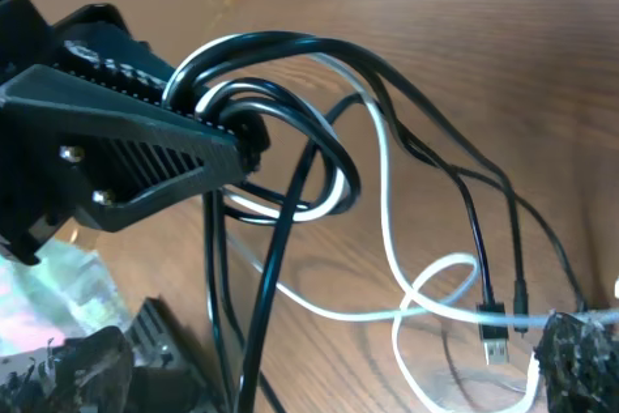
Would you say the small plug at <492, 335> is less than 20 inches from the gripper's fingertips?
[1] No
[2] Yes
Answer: [2] Yes
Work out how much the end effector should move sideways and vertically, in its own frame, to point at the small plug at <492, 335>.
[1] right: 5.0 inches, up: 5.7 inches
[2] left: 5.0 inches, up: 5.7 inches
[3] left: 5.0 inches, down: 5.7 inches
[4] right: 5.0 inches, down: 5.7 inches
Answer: [4] right: 5.0 inches, down: 5.7 inches
